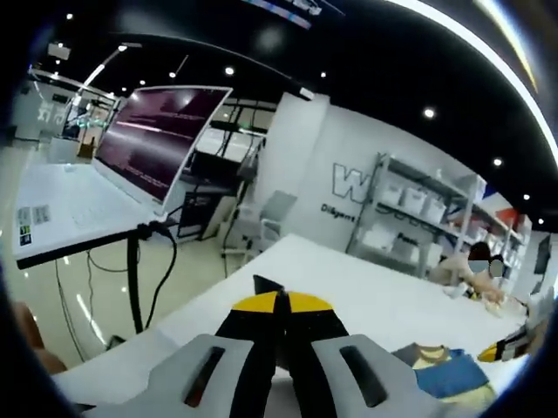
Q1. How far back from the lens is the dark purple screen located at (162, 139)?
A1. It's roughly 0.8 ft from the lens.

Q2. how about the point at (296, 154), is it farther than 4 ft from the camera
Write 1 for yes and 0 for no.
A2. 1

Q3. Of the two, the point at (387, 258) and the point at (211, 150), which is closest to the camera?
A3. The point at (387, 258), I think.

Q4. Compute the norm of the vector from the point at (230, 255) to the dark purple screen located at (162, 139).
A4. ~7.0 ft

